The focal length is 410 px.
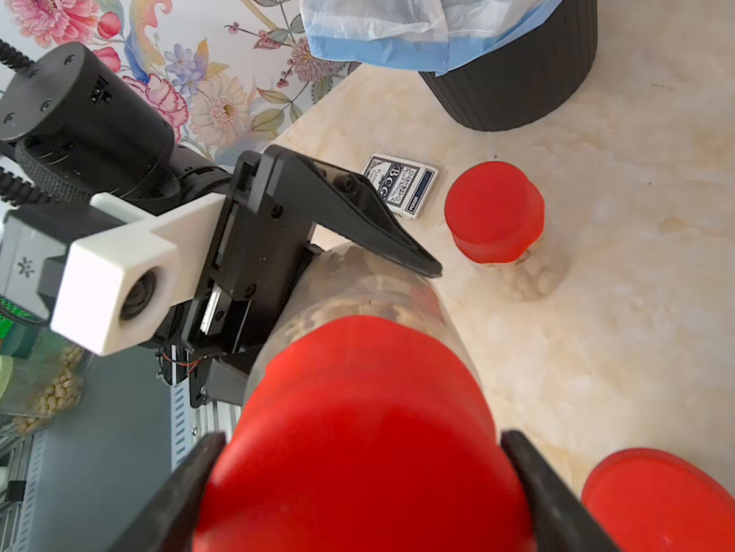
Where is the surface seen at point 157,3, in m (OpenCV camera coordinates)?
(-0.307, -0.370, 0.554)

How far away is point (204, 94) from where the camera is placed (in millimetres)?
678

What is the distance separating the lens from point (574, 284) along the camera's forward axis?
375mm

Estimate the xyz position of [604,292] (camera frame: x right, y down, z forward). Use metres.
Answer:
(0.203, 0.011, 0.360)

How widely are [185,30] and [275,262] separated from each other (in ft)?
1.902

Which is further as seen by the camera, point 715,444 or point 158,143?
point 715,444

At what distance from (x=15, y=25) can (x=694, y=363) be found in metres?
0.844

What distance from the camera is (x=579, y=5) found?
0.345 m

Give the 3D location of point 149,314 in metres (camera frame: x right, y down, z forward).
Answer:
(-0.075, 0.011, 0.140)

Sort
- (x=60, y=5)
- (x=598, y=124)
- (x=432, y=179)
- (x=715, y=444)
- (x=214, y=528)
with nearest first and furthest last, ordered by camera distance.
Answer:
(x=214, y=528) < (x=715, y=444) < (x=598, y=124) < (x=432, y=179) < (x=60, y=5)

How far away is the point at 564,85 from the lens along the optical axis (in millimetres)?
406

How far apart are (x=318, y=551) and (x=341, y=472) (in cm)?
1.2

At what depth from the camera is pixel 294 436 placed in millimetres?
78

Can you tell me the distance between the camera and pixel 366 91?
2.041 feet

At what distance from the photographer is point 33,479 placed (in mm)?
749

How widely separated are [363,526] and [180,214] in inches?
5.26

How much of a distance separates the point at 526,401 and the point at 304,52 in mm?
610

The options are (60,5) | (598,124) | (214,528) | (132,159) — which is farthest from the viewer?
(60,5)

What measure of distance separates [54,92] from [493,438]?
0.212 meters

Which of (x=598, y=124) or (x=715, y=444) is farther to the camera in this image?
(x=598, y=124)

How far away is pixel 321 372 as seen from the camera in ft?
0.283

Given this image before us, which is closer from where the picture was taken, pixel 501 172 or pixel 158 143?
pixel 158 143

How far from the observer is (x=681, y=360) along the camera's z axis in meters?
0.319
